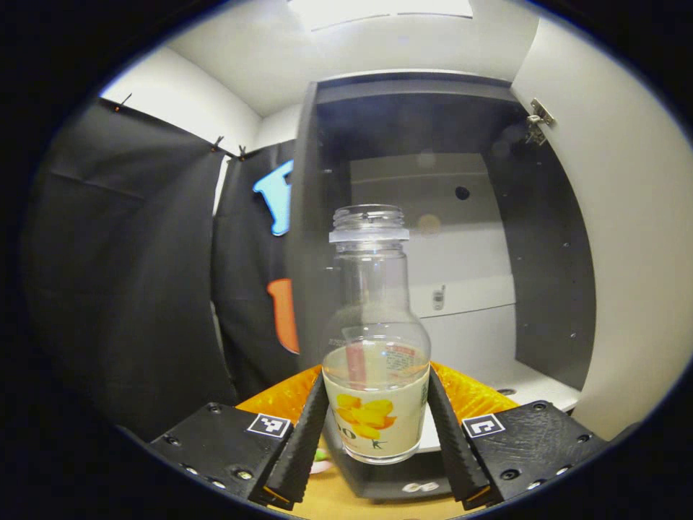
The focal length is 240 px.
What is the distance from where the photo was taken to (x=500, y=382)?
29.0 centimetres

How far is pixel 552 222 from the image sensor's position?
0.773ft

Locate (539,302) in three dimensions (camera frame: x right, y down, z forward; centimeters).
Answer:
(32.6, 8.3, 28.7)

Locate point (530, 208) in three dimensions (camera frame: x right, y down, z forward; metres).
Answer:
(0.308, -0.104, 0.291)

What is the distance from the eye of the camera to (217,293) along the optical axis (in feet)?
2.444

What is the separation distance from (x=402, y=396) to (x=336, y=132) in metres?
0.433

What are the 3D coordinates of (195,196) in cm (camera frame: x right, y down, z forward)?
(-58.1, -26.7, 70.4)

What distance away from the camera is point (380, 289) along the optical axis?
104 millimetres

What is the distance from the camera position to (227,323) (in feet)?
2.347

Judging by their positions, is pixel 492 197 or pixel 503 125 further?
pixel 492 197

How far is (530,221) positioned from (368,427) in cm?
41.1

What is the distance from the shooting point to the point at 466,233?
0.432m

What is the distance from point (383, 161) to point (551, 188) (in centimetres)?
38.3

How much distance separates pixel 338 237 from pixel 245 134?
1853 millimetres

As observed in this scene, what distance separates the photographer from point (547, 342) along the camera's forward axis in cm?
25.2

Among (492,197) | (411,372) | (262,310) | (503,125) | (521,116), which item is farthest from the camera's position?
(262,310)

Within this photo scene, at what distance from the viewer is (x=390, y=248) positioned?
0.343 feet

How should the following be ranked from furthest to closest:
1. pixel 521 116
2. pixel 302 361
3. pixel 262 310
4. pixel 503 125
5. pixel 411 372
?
pixel 262 310 → pixel 503 125 → pixel 521 116 → pixel 302 361 → pixel 411 372

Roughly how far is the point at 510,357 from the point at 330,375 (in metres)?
0.472

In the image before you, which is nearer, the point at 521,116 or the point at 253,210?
the point at 521,116

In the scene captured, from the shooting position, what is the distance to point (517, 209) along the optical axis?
13.40 inches

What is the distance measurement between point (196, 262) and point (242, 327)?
0.298 metres

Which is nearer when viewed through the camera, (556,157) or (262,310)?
(556,157)
